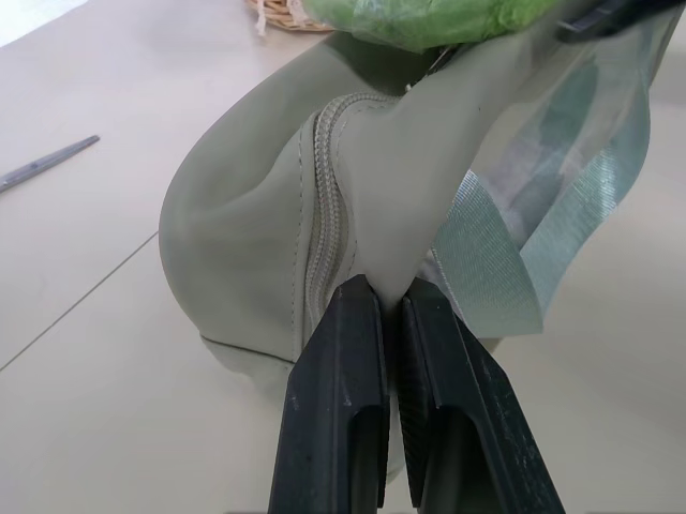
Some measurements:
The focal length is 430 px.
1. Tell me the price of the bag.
I can't tell the bag's price from the photo.
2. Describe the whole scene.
A dark two-fingered gripper is pinching a soft grey-green bag with a curved zipper and a pale teal strap, above a pale surface. Something bright green in a clear wrapping sits at the top, near part of a woven item. A slim grey object lies at the left, and a thin dark line runs across the surface.
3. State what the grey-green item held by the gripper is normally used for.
Carrying and storing belongings
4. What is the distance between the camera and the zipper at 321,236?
10.2 centimeters
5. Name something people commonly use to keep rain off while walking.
An umbrella
